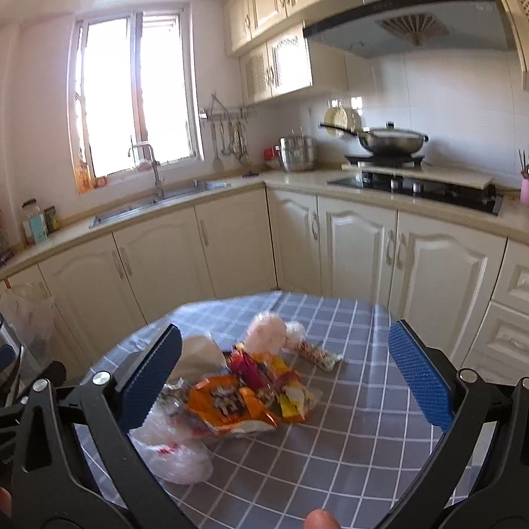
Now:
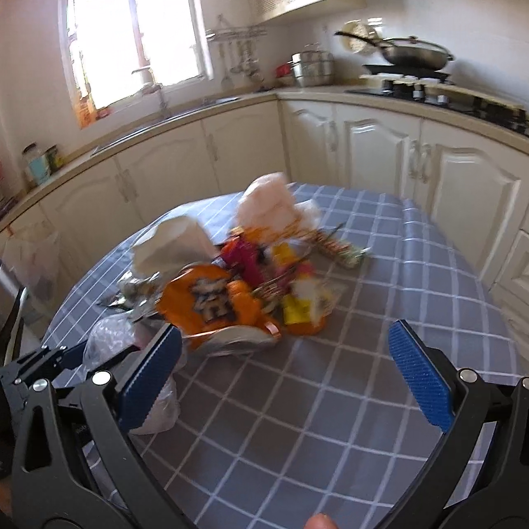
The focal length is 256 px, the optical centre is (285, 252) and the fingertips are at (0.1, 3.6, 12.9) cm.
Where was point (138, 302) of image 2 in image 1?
[171, 401]
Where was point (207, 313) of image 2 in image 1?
[223, 410]
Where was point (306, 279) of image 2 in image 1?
[295, 385]
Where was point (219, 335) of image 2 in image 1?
[238, 426]
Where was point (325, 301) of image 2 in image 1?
[309, 400]
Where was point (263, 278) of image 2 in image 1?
[264, 384]
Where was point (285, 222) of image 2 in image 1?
[279, 345]
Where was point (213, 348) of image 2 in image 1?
[230, 434]
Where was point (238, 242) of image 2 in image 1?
[243, 358]
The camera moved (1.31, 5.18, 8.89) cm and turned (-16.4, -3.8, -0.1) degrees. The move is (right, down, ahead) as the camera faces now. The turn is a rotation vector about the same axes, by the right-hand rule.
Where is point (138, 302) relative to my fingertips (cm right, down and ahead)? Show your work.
In image 1: (171, 401)
Lens distortion: too large to triangulate
Depth by eye ≈ 18.9 cm
Right of the camera ≈ -12.5 cm
Down from the camera ≈ 4.3 cm
Offset = (right, down, depth) - fingertips = (-12.5, 4.3, 18.9) - (0.1, 3.6, 12.9) = (-12.6, 0.7, 6.0) cm
Between the fingers? no
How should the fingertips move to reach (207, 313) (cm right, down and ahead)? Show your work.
In image 1: (223, 410)
Lens distortion: too large to triangulate
Depth by eye ≈ 20.3 cm
Right of the camera ≈ -6.6 cm
Down from the camera ≈ 5.2 cm
Offset = (right, down, depth) - fingertips = (-6.6, 5.2, 20.3) - (0.1, 3.6, 12.9) = (-6.7, 1.6, 7.4) cm
Between the fingers? no
